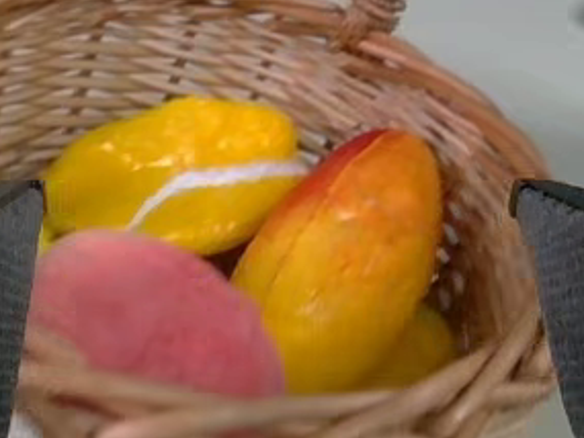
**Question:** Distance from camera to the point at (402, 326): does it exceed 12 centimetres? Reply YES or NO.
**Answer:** YES

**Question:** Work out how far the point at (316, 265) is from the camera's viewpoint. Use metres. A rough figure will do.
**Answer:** Around 0.22 metres.

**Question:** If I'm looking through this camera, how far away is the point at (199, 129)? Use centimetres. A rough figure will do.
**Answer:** I'd say 27 centimetres.

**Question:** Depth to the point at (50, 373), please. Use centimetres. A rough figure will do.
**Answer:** 14 centimetres from the camera.

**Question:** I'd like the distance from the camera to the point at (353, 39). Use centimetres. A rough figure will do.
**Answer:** It's about 28 centimetres away.

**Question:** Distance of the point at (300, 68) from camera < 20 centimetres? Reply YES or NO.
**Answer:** NO

